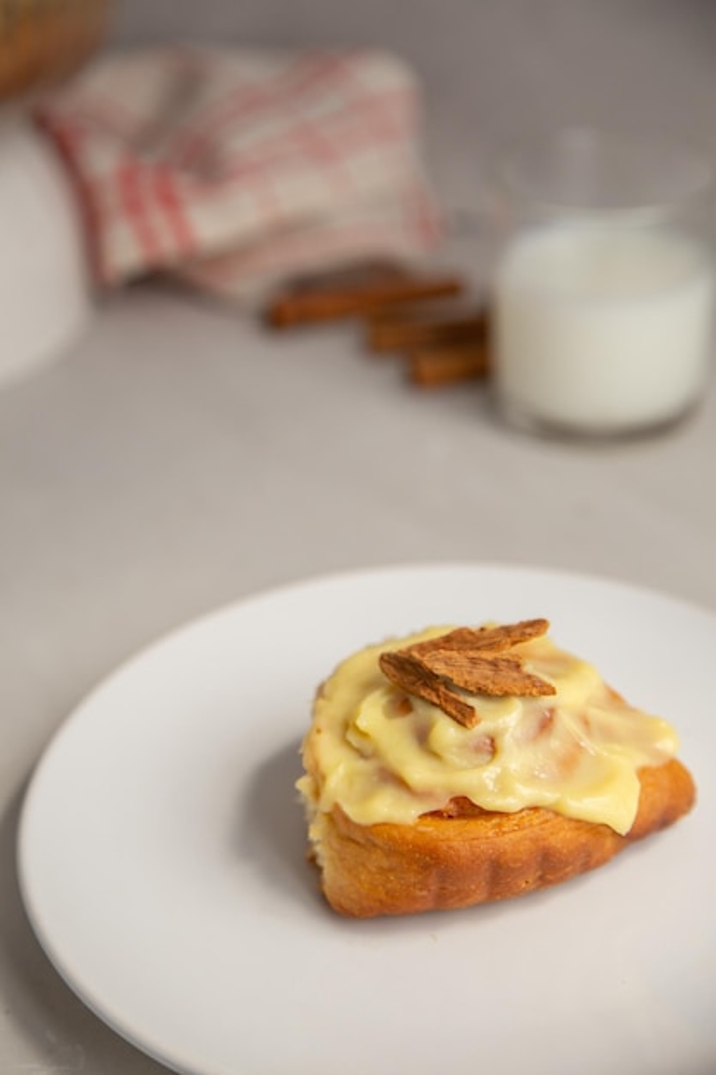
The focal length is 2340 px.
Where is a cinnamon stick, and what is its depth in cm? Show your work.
Position in the image: (356, 297)
Edges: (266, 313), (461, 280)
Apparent size = √((461 − 266)² + (313 − 280)²) = 198 px
Real size ≈ 8.6 cm
Depth = focal length × real size ÷ apparent size = 2340 × 8.6 ÷ 198 = 101.6 cm
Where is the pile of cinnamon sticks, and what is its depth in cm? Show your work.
Position in the image: (397, 318)
Edges: (285, 289), (488, 344)
Apparent size = √((488 − 285)² + (344 − 289)²) = 210 px
Real size ≈ 9.1 cm
Depth = focal length × real size ÷ apparent size = 2340 × 9.1 ÷ 210 = 101.4 cm
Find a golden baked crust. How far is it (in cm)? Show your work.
Position in the image: (478, 849)
Edges: (323, 880), (687, 811)
Apparent size = √((687 − 323)² + (880 − 811)²) = 370 px
Real size ≈ 10.7 cm
Depth = focal length × real size ÷ apparent size = 2340 × 10.7 ÷ 370 = 67.7 cm
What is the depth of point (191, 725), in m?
0.74
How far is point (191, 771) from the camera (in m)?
0.73
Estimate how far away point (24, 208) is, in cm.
98.4
